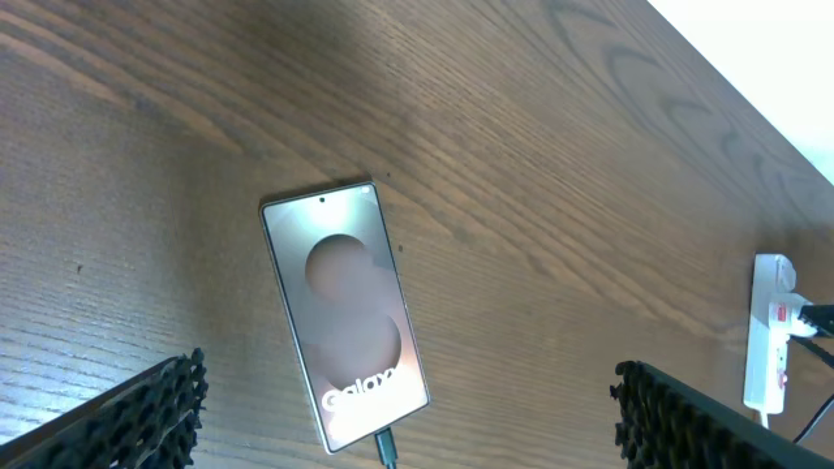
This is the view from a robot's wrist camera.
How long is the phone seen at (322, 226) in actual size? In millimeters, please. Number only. 160
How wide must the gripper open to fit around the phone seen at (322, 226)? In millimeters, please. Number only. 75
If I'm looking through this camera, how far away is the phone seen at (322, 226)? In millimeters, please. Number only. 267
